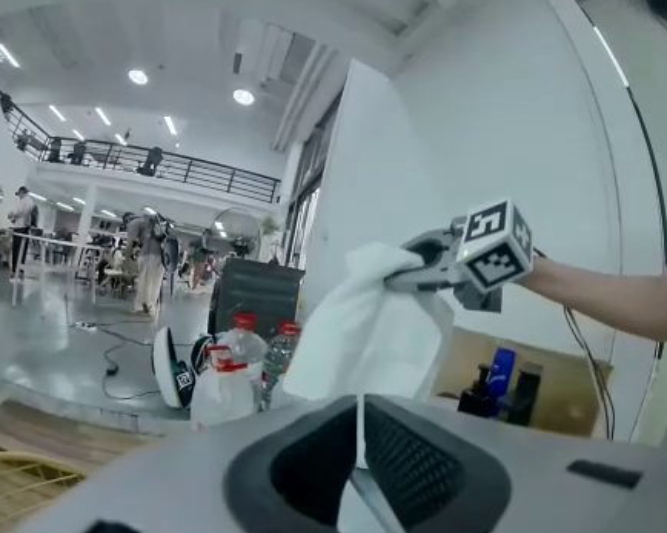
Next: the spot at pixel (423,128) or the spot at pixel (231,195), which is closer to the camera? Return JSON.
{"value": "spot at pixel (423,128)"}
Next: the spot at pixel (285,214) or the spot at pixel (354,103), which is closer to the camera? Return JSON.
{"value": "spot at pixel (354,103)"}
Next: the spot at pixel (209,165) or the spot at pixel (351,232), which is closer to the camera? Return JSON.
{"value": "spot at pixel (351,232)"}
